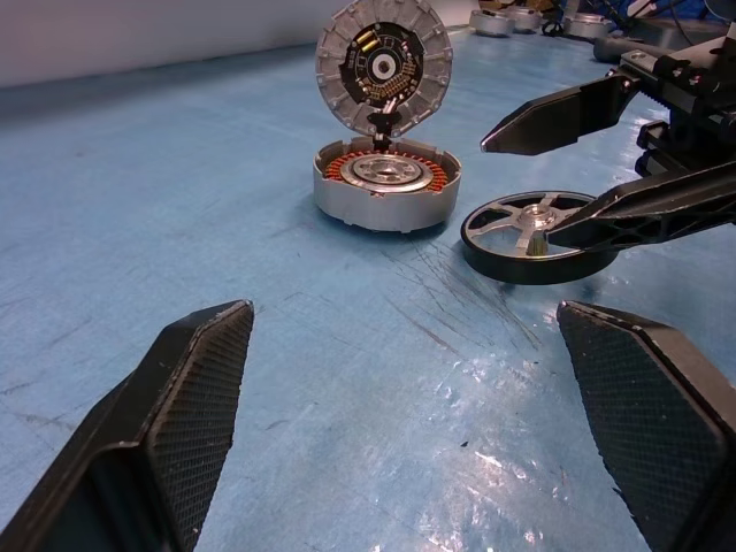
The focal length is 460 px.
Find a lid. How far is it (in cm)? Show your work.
Location: (384, 51)
Edge pixels: (316, 68), (450, 68)
Span in the image = 450 - 316 = 134 px
Physical span ≈ 8.9 cm
Depth = focal length * physical span / span in the image = 460 * 8.9 / 134 = 30.6 cm
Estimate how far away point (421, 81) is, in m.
0.306
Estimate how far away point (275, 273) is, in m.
0.247
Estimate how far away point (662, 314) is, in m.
0.232
